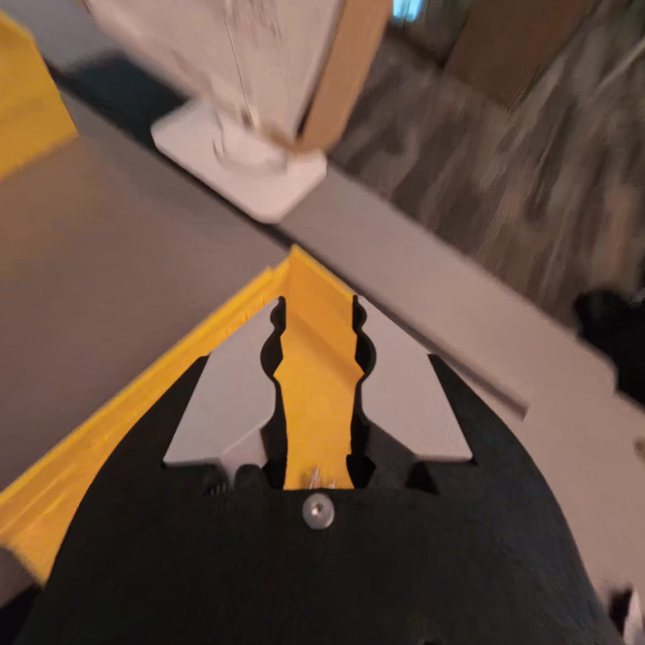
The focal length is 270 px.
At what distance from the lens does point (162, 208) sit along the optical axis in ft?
1.179

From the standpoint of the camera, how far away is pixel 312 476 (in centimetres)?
27.2

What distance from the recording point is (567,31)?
5.103 ft

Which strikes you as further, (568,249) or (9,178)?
(568,249)

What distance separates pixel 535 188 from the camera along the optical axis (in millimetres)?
1786

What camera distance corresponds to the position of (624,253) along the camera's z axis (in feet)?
5.676

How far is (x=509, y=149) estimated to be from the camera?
1896mm

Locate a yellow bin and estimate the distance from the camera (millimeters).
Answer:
[139,391], 195 millimeters

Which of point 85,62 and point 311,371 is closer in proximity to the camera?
point 311,371

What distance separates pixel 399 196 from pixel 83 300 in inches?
60.85

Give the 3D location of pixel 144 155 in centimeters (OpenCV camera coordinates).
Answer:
(-25.2, -23.6, 38.2)

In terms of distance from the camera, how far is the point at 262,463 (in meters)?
0.075

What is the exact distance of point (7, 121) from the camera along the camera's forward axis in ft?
0.989

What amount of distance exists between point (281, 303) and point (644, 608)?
563 millimetres

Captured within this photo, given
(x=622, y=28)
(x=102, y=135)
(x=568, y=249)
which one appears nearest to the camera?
(x=102, y=135)

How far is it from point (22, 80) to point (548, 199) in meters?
2.401

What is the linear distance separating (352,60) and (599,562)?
58.2 centimetres

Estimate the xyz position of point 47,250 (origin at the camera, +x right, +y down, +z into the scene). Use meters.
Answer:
(-0.314, -0.082, 0.310)
